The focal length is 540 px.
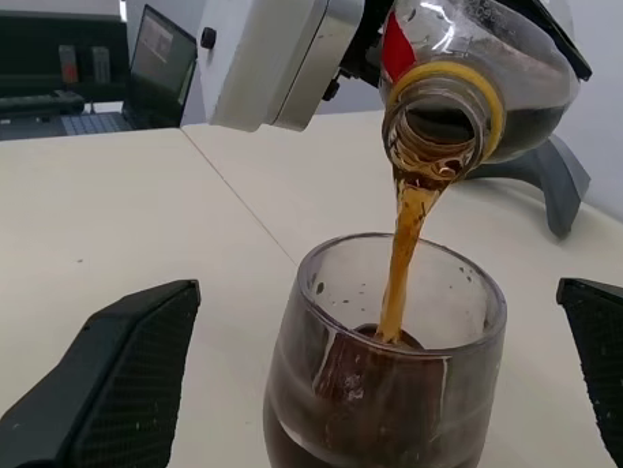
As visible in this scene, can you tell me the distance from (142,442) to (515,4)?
0.17m

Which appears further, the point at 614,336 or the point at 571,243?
the point at 571,243

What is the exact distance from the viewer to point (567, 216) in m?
0.54

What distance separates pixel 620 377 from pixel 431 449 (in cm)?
7.6

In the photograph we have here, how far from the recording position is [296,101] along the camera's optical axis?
14.8 centimetres

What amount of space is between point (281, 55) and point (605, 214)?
614 millimetres

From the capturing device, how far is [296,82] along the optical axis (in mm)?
142

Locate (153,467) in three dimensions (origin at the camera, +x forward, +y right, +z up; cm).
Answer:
(7.6, -2.3, -3.4)

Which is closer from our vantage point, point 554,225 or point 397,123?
point 397,123

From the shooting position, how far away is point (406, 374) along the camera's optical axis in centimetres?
13.8

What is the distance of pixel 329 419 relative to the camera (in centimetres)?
14.4

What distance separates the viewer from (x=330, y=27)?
13.5 centimetres

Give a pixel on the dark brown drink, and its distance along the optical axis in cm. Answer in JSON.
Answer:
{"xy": [402, 247], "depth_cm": 14.8}

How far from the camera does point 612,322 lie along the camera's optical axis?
0.08m

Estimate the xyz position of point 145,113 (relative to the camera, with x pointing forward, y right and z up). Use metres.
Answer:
(0.957, -0.291, 0.210)

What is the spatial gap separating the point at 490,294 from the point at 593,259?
1.405ft

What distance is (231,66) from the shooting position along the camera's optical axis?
0.439 feet

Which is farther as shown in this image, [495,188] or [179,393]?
[495,188]
